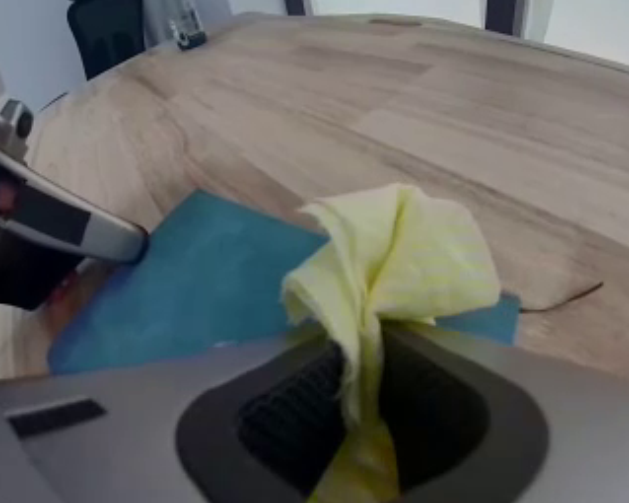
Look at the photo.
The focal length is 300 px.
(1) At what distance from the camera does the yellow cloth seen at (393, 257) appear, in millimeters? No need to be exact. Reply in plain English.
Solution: 109 mm.
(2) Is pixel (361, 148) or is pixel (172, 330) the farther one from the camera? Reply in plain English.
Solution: Pixel (361, 148) is more distant.
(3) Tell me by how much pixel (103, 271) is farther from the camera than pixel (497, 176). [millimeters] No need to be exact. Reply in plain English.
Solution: I'd say 29 mm.
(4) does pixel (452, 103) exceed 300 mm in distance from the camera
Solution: no
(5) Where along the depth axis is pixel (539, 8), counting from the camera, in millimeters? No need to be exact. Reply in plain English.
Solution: Close to 435 mm.
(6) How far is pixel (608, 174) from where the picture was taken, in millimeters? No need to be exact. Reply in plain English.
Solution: About 136 mm.
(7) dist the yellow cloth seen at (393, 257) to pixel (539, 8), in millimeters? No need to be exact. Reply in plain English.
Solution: They're about 840 mm apart.
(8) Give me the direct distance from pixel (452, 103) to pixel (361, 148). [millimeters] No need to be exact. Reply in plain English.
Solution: Best guess: 102 mm.
